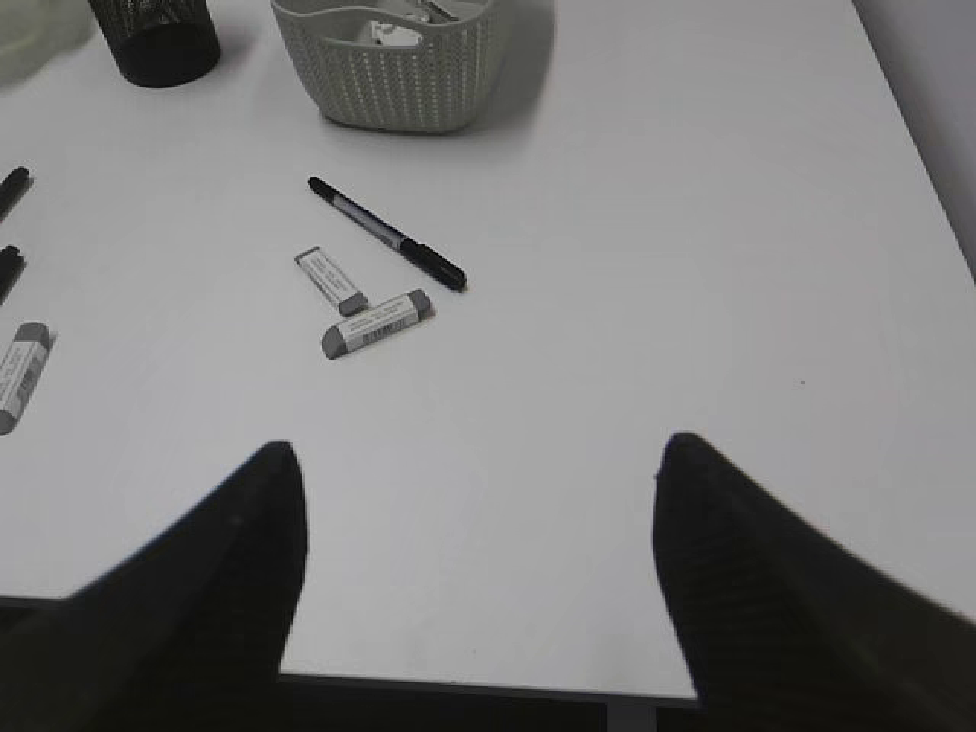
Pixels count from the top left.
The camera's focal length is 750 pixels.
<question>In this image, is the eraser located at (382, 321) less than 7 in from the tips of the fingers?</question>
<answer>no</answer>
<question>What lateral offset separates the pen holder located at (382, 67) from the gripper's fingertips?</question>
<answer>Just about 5.7 cm left.</answer>
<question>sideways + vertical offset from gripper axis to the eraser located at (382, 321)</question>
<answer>The gripper should go 5.2 cm left and 9.1 cm down.</answer>
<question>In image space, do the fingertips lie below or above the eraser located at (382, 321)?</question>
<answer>In the image, the fingertips are below the eraser located at (382, 321).</answer>
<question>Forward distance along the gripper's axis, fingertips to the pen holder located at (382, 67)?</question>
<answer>I'd say 41.0 cm.</answer>
